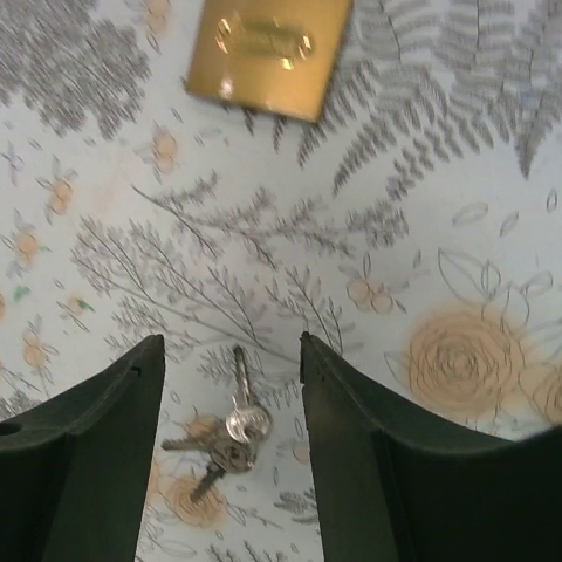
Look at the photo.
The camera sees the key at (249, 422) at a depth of 21cm.
